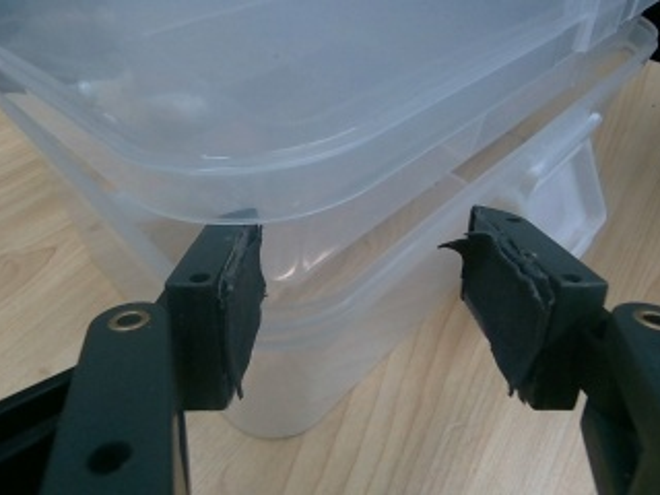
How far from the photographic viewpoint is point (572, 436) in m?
0.202

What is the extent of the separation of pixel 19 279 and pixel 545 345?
0.257m

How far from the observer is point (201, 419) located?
0.195m

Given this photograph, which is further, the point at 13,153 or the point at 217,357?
the point at 13,153

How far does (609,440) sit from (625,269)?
25.2 centimetres

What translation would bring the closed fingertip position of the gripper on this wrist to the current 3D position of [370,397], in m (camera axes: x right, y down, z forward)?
(0.009, 0.067, 0.096)

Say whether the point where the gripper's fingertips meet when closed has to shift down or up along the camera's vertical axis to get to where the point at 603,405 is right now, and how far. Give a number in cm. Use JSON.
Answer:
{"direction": "down", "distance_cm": 2.3}

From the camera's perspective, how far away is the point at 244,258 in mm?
89

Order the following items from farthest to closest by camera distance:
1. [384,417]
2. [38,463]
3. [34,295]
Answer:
1. [34,295]
2. [384,417]
3. [38,463]

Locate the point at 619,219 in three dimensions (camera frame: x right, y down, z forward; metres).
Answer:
(0.200, -0.019, 0.306)

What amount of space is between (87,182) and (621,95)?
0.471m

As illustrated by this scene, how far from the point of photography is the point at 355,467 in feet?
0.612

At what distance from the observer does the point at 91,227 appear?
0.232 metres

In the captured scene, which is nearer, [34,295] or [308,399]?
[308,399]

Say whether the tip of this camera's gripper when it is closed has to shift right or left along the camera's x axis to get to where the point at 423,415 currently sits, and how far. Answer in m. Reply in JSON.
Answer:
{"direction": "right", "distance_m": 0.033}

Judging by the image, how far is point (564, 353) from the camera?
7.7 centimetres

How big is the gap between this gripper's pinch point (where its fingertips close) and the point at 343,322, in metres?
0.029

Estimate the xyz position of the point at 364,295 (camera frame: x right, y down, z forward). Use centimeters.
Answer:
(1.1, 1.5, 14.0)

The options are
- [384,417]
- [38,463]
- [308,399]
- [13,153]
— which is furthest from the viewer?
[13,153]

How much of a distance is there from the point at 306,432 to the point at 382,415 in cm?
3.5

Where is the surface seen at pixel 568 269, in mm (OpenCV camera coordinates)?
(42, 4, 78)

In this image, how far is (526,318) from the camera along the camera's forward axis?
0.079 m

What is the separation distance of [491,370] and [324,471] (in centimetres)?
9.6

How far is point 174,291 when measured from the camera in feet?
0.245

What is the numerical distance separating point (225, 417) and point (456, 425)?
103mm

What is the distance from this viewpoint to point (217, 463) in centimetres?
18.3

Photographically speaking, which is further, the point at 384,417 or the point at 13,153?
the point at 13,153
